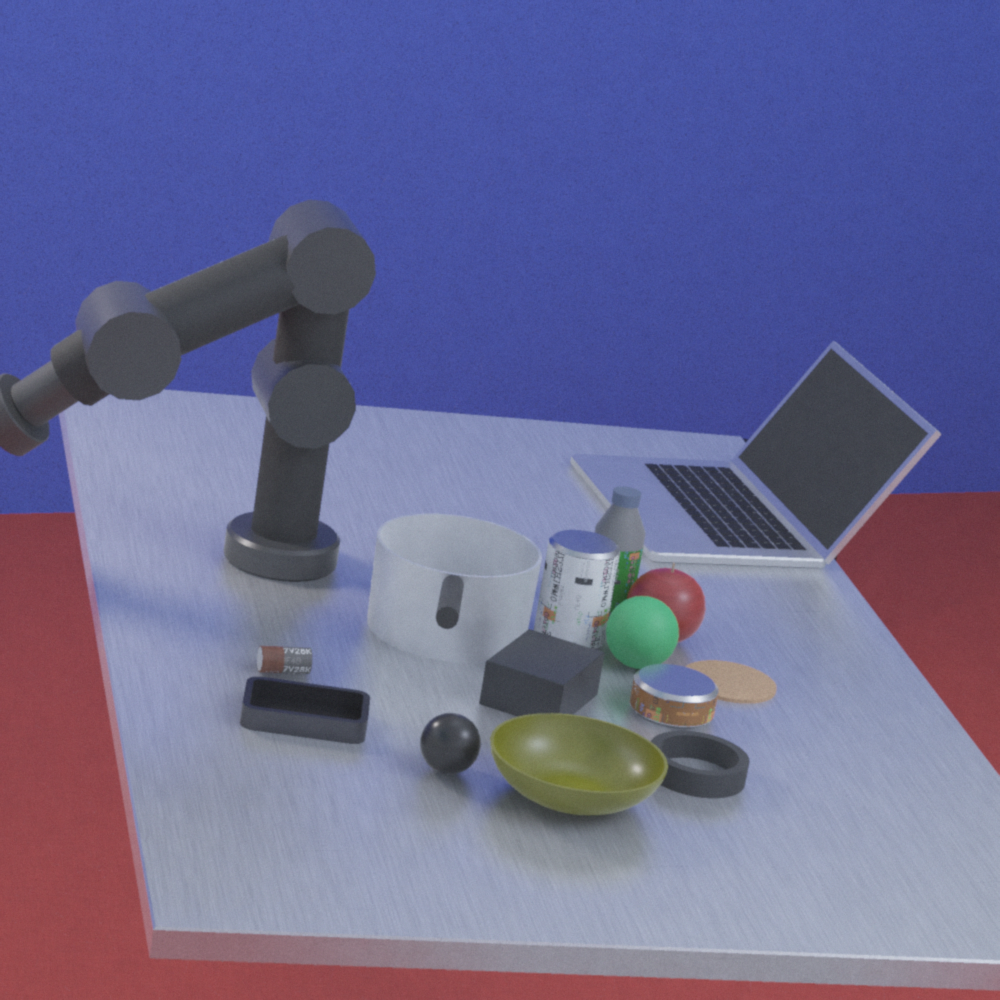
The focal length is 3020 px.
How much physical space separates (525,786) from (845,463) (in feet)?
3.105

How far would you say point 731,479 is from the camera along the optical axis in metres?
3.659

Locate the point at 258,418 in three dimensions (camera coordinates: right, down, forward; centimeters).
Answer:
(-29.2, -9.8, 364.6)

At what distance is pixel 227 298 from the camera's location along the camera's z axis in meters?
3.024

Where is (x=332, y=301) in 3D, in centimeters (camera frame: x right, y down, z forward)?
(-17.1, -20.2, 307.5)

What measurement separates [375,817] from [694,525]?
90.9 centimetres

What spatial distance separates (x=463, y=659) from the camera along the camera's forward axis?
3.038 m

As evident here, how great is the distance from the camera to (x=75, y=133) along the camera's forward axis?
5.161m

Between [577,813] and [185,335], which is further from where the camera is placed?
[185,335]

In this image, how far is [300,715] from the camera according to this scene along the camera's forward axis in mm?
2808

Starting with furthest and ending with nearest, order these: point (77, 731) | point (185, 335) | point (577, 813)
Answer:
point (77, 731) > point (185, 335) > point (577, 813)

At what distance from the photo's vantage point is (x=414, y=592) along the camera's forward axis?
9.908 ft

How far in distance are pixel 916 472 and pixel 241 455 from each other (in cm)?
295.4

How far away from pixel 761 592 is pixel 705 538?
129 millimetres

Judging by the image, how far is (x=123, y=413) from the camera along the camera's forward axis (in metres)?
3.588

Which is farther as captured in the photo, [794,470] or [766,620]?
[794,470]

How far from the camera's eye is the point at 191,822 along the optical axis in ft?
8.593
